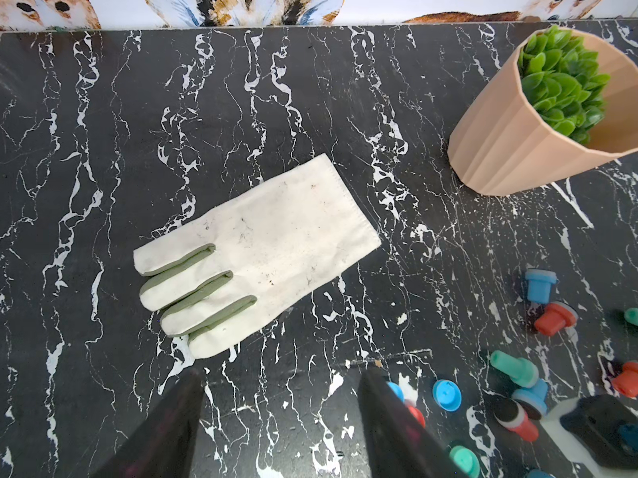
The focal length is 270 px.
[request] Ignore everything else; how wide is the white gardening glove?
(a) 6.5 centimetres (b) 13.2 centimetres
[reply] b
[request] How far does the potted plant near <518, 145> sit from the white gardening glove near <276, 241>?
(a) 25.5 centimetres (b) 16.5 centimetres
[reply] a
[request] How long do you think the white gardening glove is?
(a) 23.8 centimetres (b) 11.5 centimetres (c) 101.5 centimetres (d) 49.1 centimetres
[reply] a
